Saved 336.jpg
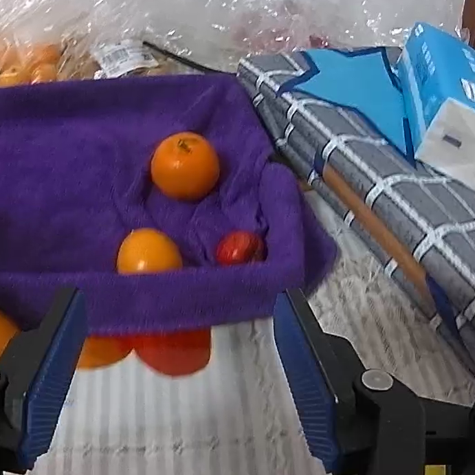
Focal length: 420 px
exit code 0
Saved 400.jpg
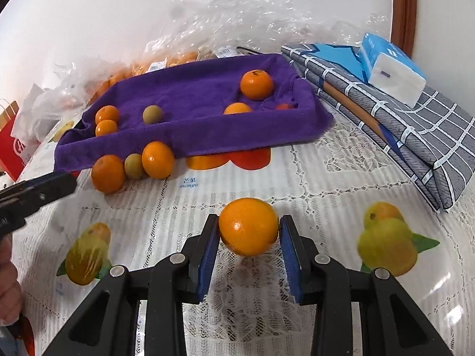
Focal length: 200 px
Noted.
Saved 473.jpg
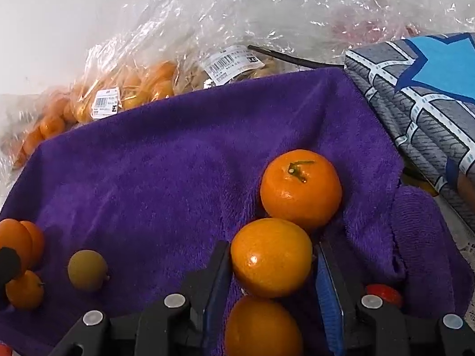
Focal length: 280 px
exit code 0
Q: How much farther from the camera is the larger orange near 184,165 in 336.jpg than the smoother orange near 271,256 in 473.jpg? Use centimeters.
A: 15.0 cm
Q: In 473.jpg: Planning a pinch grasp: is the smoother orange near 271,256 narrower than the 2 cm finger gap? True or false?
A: false
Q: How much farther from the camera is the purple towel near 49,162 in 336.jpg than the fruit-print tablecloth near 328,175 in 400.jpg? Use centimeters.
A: 13.7 cm
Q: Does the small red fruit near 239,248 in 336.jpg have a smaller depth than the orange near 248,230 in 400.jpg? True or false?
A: false
